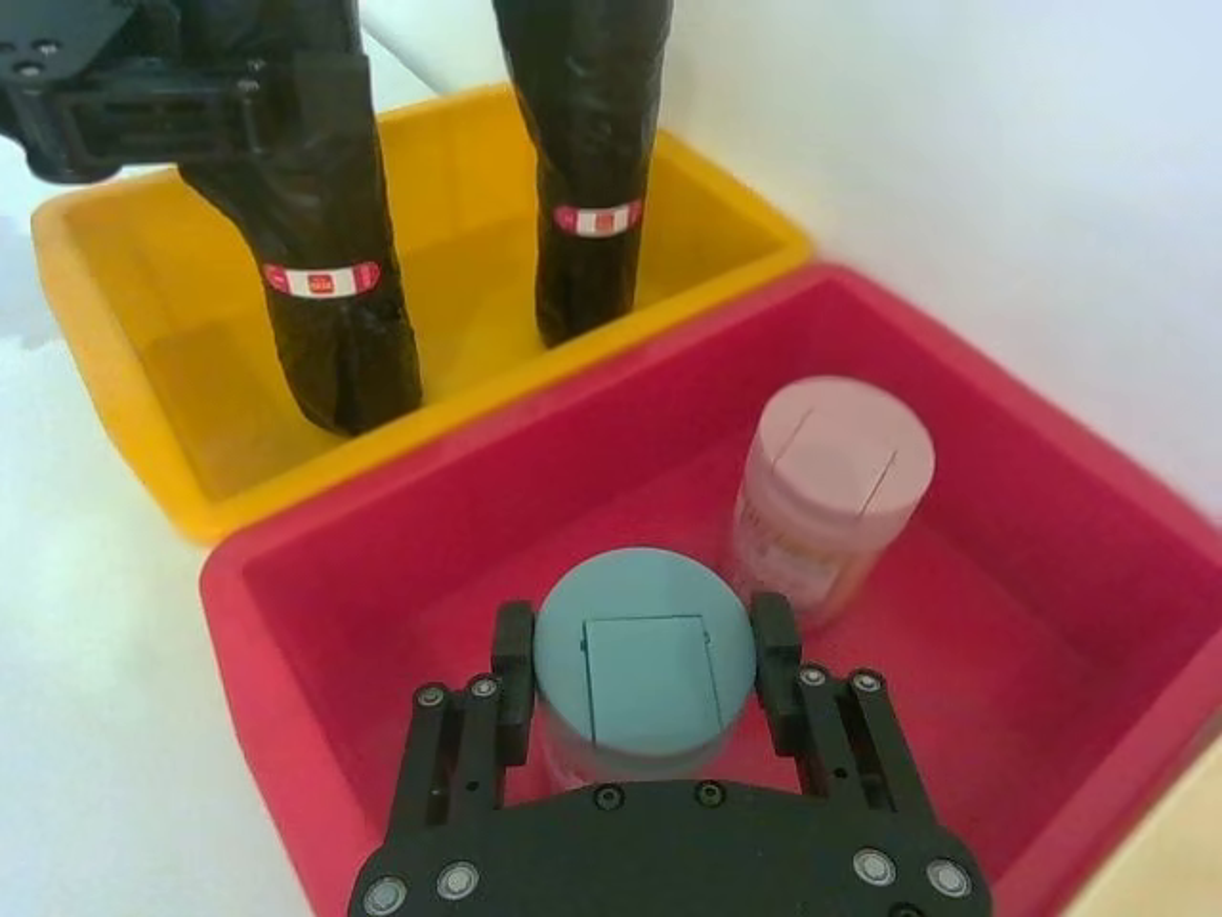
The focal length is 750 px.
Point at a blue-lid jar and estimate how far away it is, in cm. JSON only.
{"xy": [640, 640], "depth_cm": 15.5}
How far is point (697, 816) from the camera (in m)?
0.100
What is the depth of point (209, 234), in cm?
30.5
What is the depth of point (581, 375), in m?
0.235
